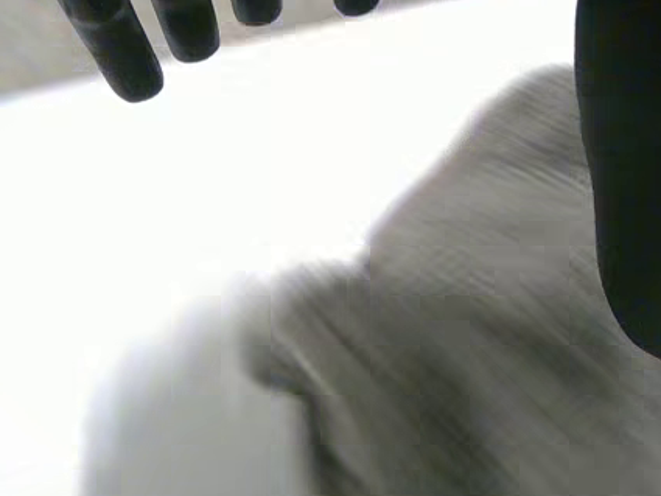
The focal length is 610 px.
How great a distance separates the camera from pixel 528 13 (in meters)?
0.621

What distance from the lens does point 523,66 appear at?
47.2cm

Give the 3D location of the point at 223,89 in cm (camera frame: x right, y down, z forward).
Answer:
(-9.7, -14.5, 56.0)

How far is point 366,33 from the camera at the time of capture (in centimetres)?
65.8

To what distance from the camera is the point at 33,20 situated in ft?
2.148

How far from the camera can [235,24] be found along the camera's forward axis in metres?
0.707

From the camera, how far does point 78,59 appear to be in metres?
0.683

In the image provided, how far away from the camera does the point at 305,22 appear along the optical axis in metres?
0.736

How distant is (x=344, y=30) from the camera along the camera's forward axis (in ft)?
2.271

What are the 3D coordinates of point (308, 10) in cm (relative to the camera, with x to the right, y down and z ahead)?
(-2.6, -28.8, 73.0)

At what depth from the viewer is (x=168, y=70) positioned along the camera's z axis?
64.4 centimetres
